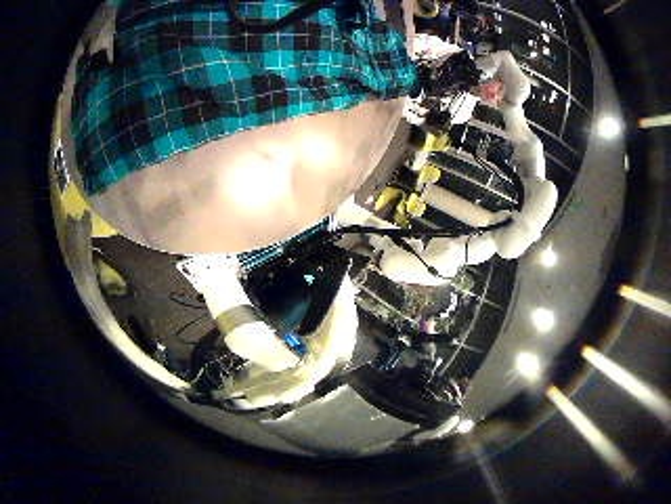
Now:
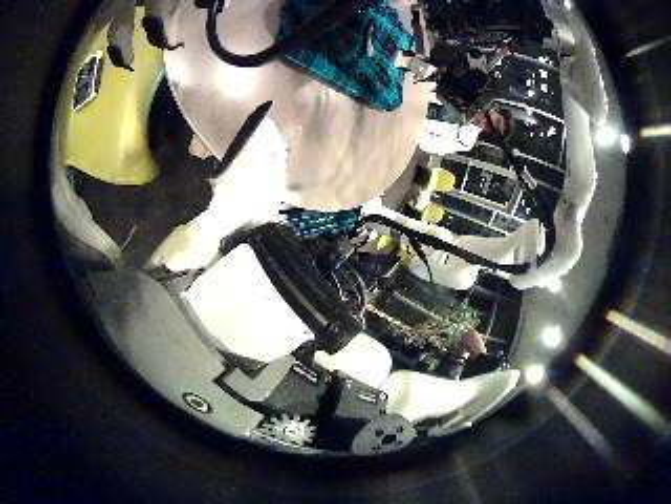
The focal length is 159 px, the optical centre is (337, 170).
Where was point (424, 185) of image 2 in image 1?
[420, 146]
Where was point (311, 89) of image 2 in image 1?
[202, 154]
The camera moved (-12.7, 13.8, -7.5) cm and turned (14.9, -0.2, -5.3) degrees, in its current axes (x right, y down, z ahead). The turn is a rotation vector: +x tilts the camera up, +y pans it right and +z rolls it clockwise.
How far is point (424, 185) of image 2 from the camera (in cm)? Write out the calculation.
Same point in image 1: (420, 146)
Lens distortion: too large to triangulate
Depth: about 290.3 cm
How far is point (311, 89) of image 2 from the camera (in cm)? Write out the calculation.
Same point in image 1: (202, 154)
Lens distortion: too large to triangulate
Depth: about 23.8 cm
